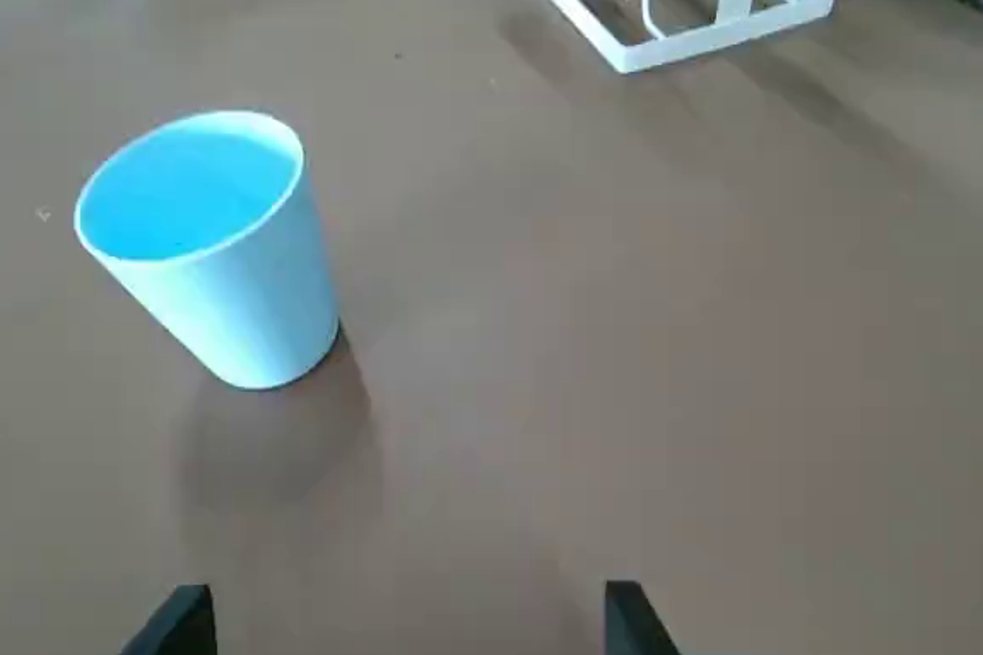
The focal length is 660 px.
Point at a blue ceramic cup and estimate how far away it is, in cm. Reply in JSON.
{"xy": [200, 219], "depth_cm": 26.0}
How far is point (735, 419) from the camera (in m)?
0.23
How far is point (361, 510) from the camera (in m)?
0.23
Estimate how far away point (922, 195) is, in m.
0.28
